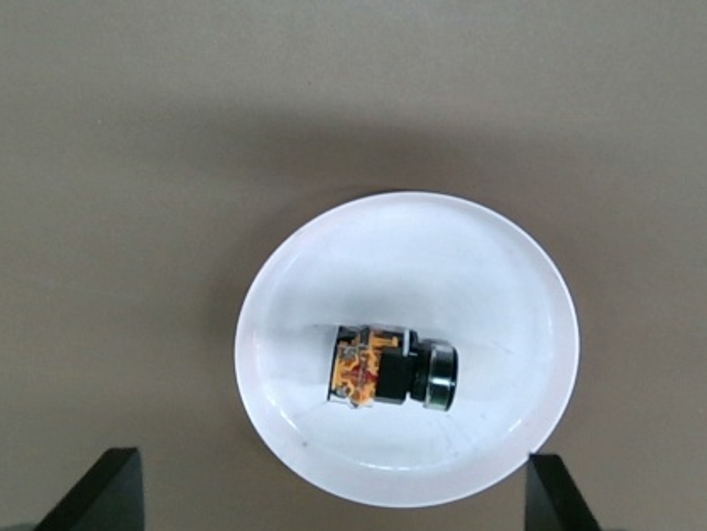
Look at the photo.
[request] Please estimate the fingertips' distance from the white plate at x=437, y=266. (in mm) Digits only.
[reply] 201
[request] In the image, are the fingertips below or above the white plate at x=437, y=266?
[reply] below
